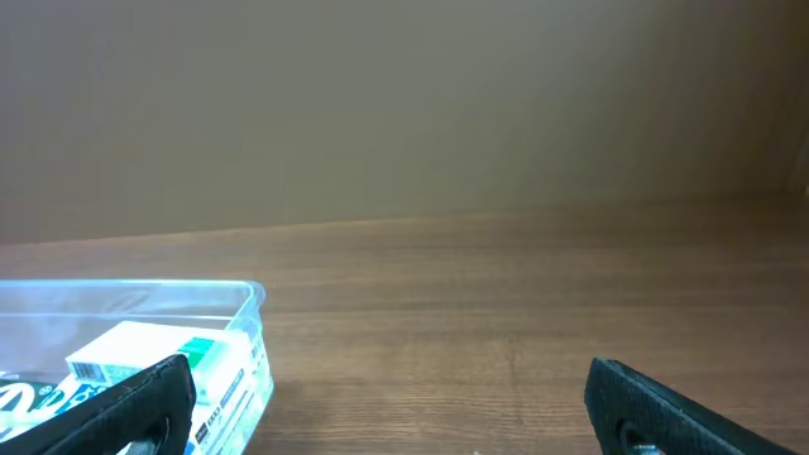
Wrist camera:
Q1. Horizontal alignment with the container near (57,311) requires moving which way, left or right?
a: left
b: right
A1. a

Q2. With 30 centimetres more along my pointing direction, would I still be short of the container?
a: Yes
b: No
A2. b

